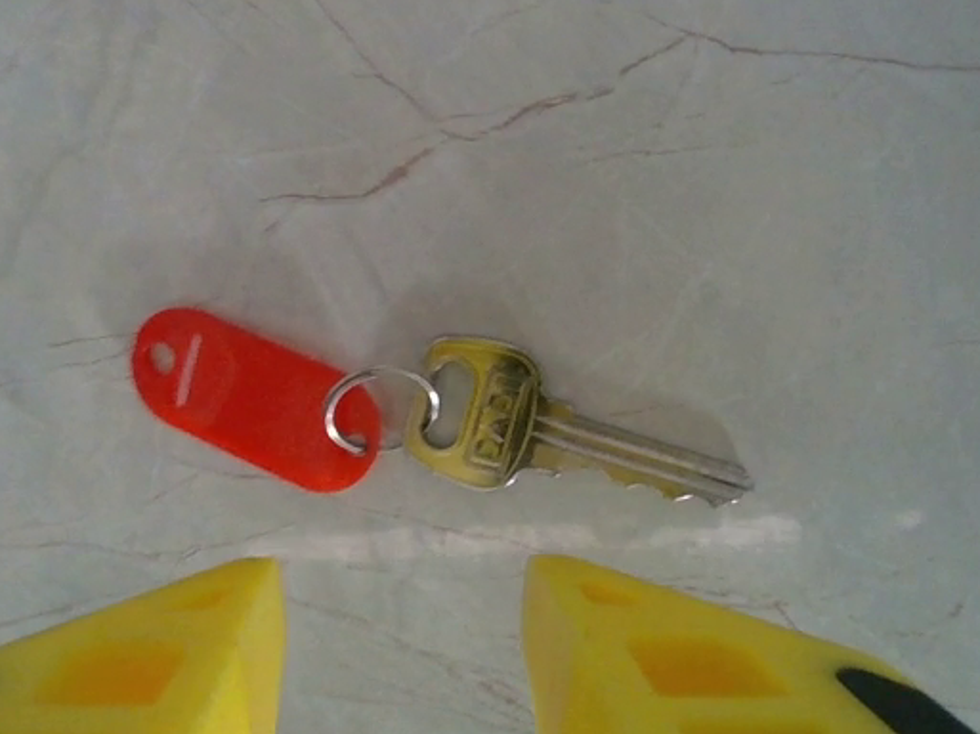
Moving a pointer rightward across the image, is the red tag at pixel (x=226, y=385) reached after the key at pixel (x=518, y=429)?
No.
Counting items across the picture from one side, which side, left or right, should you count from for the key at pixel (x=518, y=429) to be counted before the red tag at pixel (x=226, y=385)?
Right.
